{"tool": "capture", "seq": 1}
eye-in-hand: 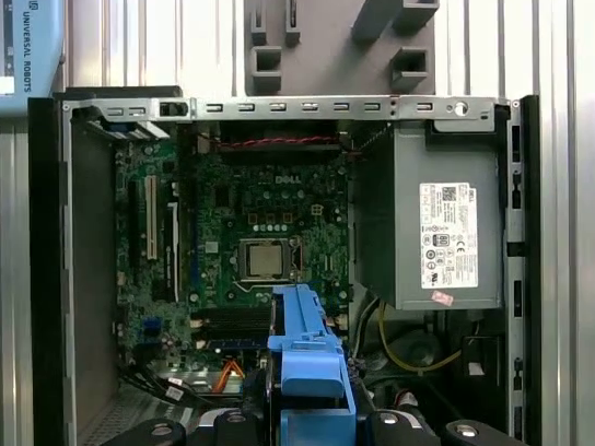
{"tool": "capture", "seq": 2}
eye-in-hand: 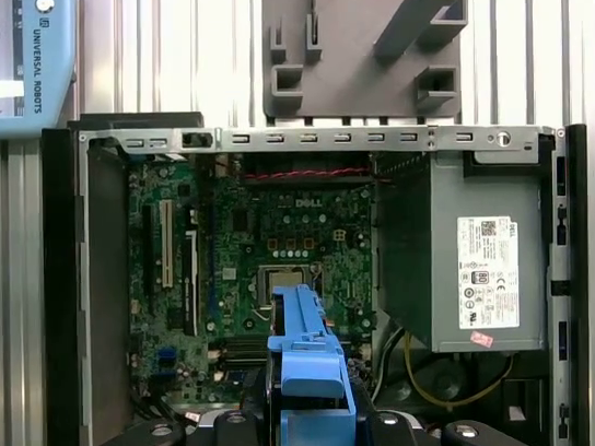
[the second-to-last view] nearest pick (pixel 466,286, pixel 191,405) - pixel 466,286
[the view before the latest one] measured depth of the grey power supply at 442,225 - 324mm
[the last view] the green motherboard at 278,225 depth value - 435mm
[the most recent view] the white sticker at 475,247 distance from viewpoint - 306mm
